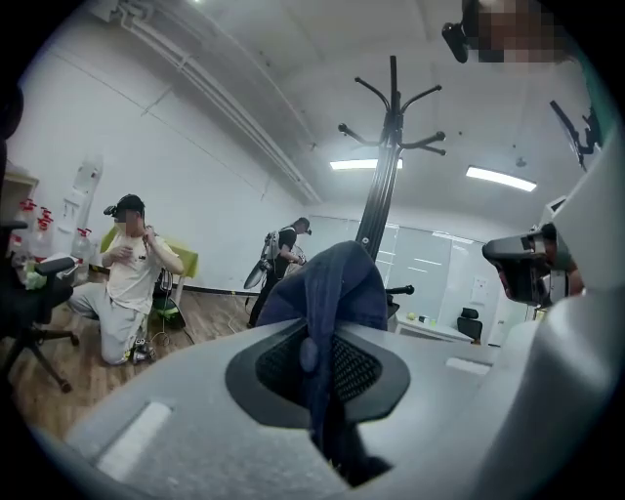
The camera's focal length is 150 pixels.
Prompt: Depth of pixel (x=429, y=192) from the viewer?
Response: about 274.8cm

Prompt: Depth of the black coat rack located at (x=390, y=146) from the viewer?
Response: about 28.2cm

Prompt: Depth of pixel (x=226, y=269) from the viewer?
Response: about 253.8cm

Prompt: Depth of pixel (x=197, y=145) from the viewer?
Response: about 166.1cm

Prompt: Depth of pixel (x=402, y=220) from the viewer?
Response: about 289.3cm

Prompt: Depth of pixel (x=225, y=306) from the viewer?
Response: about 208.9cm

